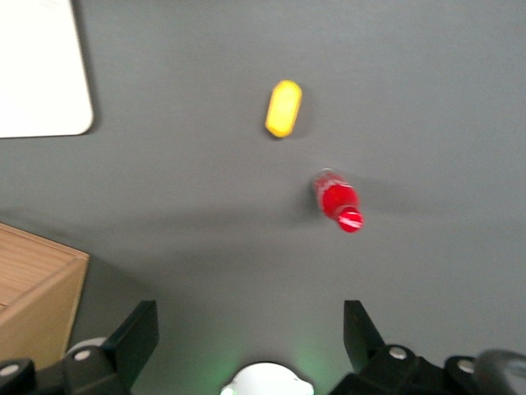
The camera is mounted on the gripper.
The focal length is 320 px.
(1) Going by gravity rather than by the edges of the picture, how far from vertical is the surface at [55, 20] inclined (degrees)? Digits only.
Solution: 89
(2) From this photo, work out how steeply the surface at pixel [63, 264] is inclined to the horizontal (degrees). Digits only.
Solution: 89
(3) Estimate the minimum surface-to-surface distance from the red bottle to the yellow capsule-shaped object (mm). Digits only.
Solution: 82
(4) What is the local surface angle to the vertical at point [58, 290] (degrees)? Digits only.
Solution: 1
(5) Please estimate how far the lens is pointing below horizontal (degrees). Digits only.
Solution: 73
